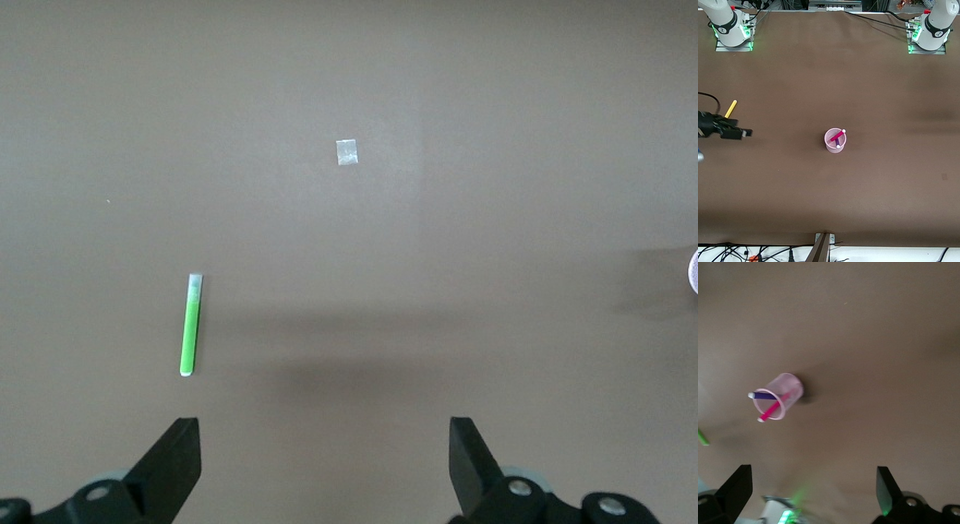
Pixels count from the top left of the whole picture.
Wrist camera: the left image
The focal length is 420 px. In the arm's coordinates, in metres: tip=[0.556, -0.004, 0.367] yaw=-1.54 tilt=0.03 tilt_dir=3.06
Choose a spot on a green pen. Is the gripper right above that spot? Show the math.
Green pen: pixel (191, 327)
Where the gripper would land: (345, 279)
Offset right in the image ≈ -0.197 m
Offset up in the image ≈ -0.056 m
Image right, in the arm's axes = (cos(yaw), sin(yaw)) = (cos(-1.54), sin(-1.54)) = (0.031, -1.000)
Image up, in the arm's axes = (-sin(yaw), cos(yaw)) = (1.000, 0.031)
Move = offset right × image right + offset up × image up = -0.197 × (0.031, -1.000) + (-0.056) × (1.000, 0.031) = (-0.062, 0.195) m
New position = tip + move = (0.556, -0.004) + (-0.062, 0.195) = (0.494, 0.191) m
Length of the move = √((-0.062)² + 0.195²) = 0.205 m
Lined up (within 0.02 m)? 0.205 ≥ 0.02, so no
